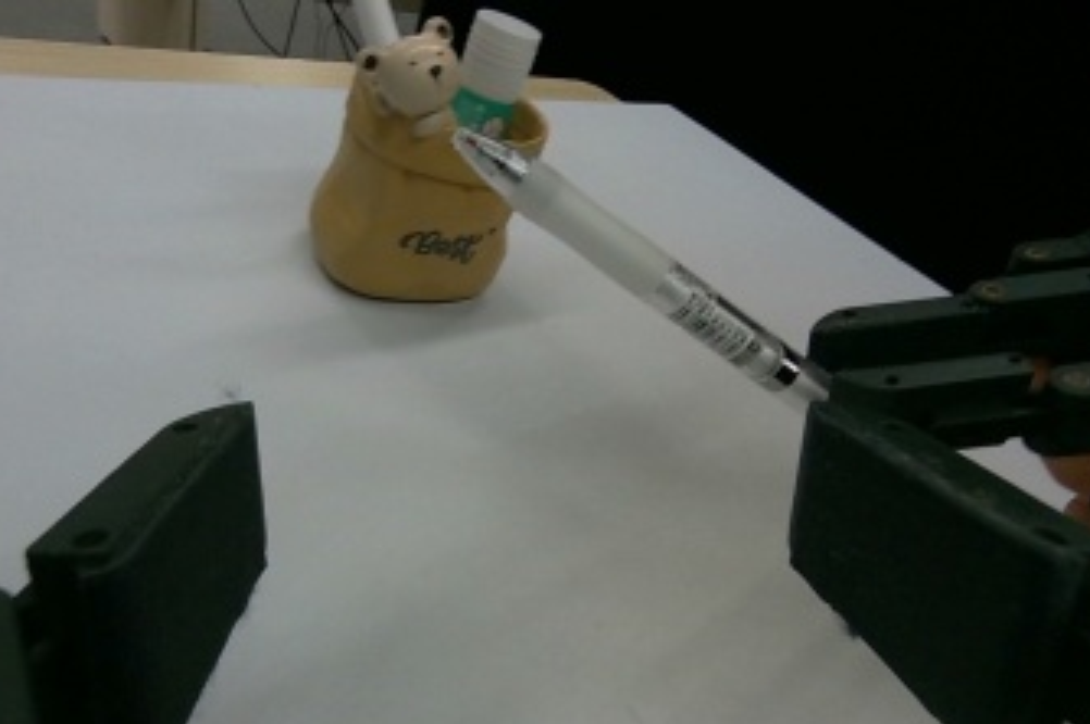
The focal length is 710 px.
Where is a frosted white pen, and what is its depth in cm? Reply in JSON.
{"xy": [533, 187], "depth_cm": 14.8}
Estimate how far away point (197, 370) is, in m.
0.235
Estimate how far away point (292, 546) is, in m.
0.198
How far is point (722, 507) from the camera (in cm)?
26.5
